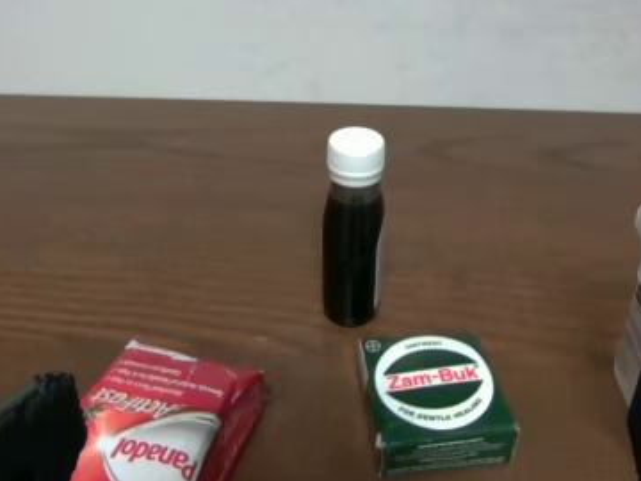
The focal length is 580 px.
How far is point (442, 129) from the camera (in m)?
0.57
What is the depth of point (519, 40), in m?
0.57
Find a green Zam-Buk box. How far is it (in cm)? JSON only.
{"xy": [442, 417], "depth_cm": 26.0}
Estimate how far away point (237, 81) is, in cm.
61.7
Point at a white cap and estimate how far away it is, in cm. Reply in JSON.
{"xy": [357, 146], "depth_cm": 29.0}
